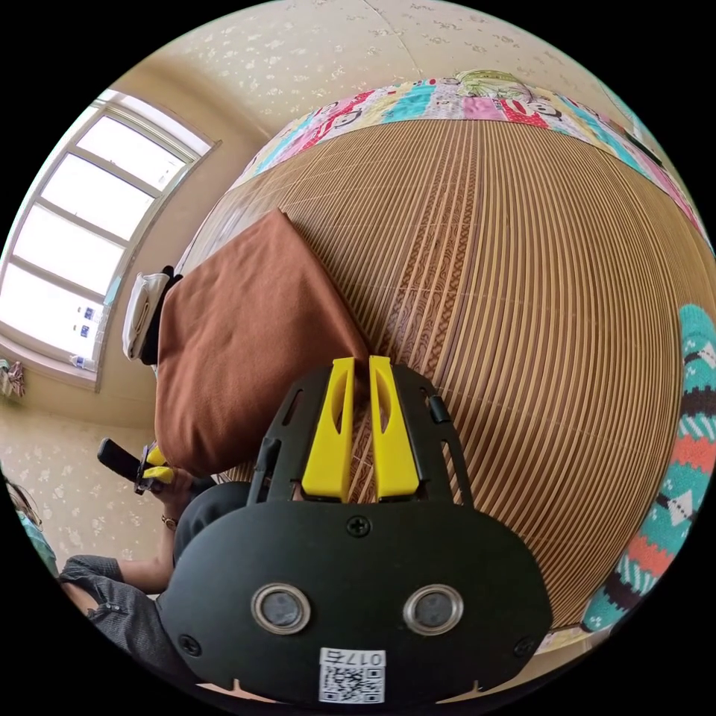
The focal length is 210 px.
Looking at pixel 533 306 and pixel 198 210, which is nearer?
pixel 533 306

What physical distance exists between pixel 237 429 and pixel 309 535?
0.622 feet

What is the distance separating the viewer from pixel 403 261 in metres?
0.22

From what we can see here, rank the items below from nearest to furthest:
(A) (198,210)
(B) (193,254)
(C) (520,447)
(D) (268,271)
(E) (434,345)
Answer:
(C) (520,447) → (E) (434,345) → (D) (268,271) → (B) (193,254) → (A) (198,210)

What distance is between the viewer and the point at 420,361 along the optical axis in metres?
0.18

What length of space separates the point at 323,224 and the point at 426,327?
0.24 m

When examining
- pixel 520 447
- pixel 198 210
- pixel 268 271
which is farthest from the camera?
pixel 198 210

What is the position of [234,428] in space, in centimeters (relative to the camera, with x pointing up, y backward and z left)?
(-6.7, -19.3, 12.6)

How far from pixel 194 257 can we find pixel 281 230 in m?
0.71

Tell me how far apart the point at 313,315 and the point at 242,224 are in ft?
1.75

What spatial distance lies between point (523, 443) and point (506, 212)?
9.49 inches

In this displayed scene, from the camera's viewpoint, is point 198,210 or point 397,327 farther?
point 198,210

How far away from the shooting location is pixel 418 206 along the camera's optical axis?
0.732ft

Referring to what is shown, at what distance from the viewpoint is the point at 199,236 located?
2.300 feet

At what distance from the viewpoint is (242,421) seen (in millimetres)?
191

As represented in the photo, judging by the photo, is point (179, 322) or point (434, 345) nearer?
point (434, 345)

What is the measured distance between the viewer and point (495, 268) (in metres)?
0.16

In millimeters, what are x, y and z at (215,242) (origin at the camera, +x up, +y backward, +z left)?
(422, -546, 479)

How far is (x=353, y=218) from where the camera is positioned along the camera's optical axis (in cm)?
26.2

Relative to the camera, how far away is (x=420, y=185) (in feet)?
0.75

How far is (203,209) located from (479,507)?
5.974ft

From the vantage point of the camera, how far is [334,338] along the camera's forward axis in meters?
0.19

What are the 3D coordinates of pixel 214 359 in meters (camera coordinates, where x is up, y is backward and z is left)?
(0.006, -0.225, 0.174)
